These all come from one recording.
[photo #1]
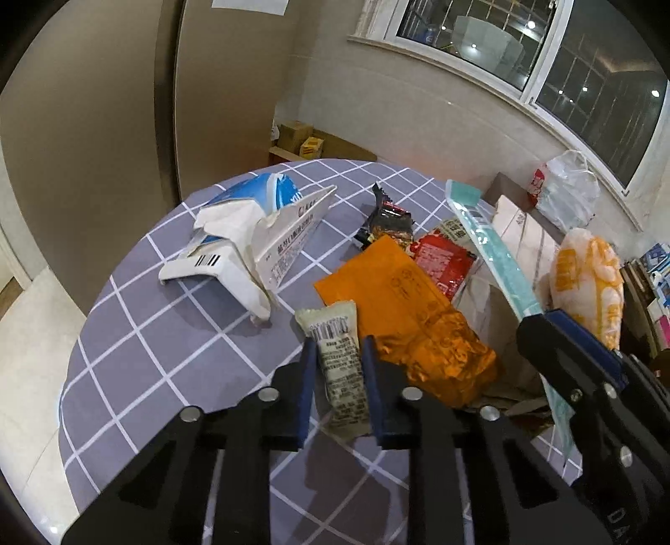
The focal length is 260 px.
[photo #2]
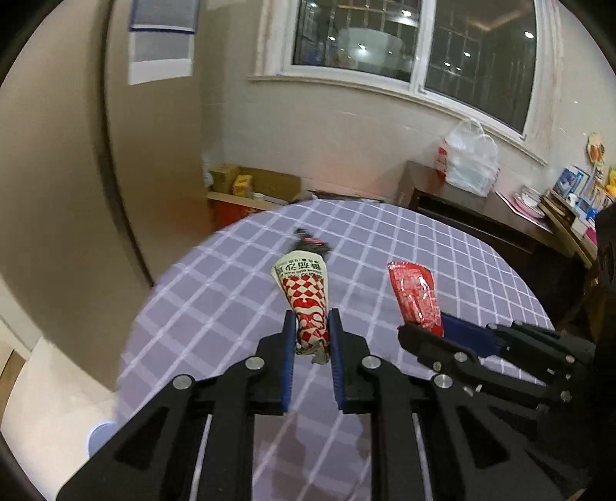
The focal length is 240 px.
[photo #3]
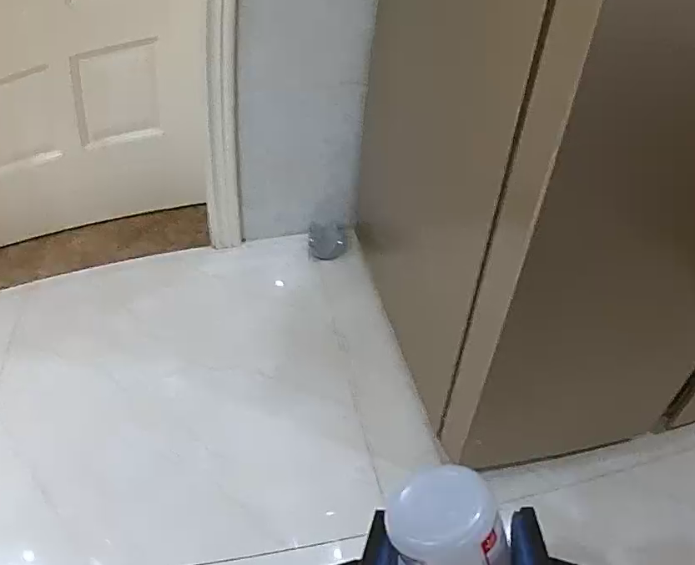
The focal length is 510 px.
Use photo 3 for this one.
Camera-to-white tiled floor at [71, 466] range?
It's 800 millimeters away.

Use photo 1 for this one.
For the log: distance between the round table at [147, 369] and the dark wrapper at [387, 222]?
Estimated: 184 millimeters.

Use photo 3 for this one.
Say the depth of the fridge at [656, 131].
Maybe 416 millimeters.

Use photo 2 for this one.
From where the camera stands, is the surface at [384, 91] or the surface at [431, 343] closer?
The surface at [431, 343] is closer to the camera.

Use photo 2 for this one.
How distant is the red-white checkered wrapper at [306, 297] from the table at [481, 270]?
Approximately 320 millimeters.

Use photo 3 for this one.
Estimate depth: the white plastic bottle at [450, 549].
The camera is 94 millimeters from the white plastic bottle at [450, 549].

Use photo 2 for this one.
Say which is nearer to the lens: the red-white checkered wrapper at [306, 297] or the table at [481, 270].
the red-white checkered wrapper

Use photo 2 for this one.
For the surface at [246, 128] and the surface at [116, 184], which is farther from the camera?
The surface at [246, 128].

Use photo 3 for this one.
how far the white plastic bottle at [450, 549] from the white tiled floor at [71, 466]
Somewhere around 920 millimeters.

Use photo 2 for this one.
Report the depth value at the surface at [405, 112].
Roughly 859 millimeters from the viewpoint.

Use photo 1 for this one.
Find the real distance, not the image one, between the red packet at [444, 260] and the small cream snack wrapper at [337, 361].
The distance is about 83 millimeters.

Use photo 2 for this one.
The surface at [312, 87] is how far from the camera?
Roughly 905 millimeters from the viewpoint.

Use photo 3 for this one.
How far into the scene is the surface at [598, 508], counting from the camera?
The depth is 738 millimeters.

